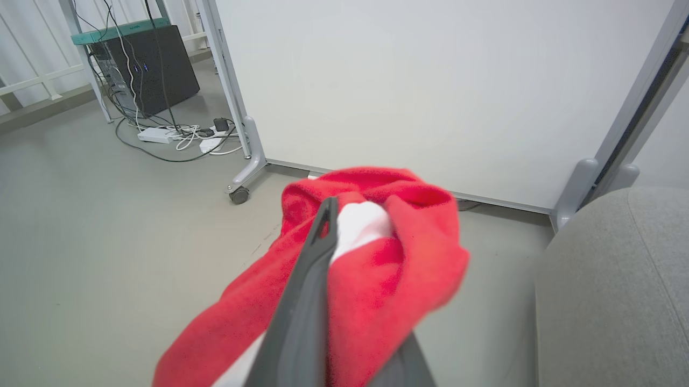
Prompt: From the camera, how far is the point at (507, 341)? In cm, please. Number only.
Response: 51

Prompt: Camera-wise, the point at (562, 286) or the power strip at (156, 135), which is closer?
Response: point at (562, 286)

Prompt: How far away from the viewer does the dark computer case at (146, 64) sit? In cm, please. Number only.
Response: 151

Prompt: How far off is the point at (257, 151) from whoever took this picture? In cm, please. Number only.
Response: 95

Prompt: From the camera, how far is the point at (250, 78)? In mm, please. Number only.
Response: 791

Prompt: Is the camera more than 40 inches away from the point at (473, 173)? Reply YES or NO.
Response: NO.

